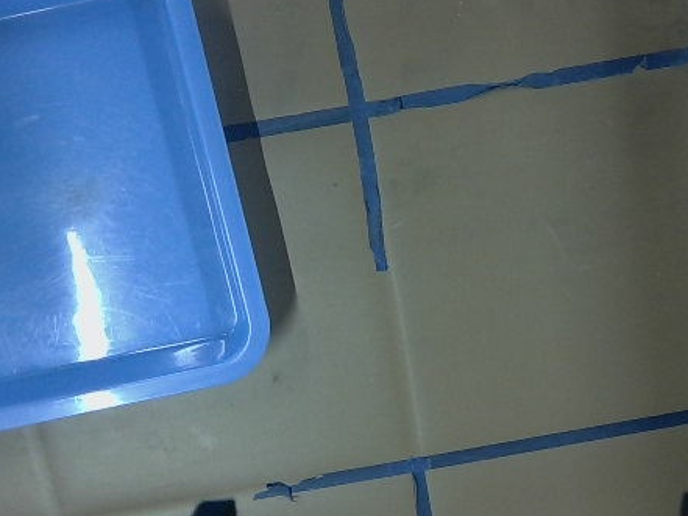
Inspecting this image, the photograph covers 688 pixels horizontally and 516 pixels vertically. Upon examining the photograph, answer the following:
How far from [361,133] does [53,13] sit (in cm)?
19.2

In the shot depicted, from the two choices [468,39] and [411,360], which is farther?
[411,360]

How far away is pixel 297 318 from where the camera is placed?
47.1 centimetres

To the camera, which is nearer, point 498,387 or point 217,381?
point 217,381

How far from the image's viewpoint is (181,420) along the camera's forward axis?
1.597 ft

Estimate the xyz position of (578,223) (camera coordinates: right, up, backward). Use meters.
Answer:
(0.149, 0.022, -0.453)

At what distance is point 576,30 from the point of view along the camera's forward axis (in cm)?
43.1

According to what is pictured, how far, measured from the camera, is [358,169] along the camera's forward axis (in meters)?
0.451

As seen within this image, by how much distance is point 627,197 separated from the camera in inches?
17.68

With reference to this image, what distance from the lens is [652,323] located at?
1.525 ft

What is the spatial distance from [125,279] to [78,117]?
0.336 ft

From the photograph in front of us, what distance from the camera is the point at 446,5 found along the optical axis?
1.412 ft

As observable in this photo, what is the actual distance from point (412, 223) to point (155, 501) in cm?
25.4

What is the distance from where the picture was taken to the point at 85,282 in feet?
1.542

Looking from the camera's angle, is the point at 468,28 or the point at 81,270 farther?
the point at 81,270

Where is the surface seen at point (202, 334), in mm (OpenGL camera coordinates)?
(-90, -49, -473)

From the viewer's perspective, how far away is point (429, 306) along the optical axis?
1.531ft

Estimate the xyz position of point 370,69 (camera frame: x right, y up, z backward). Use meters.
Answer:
(0.016, 0.115, -0.439)

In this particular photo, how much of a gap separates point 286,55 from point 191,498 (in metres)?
0.297

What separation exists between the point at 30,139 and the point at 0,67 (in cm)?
4.4

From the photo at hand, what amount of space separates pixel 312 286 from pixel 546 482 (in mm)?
210
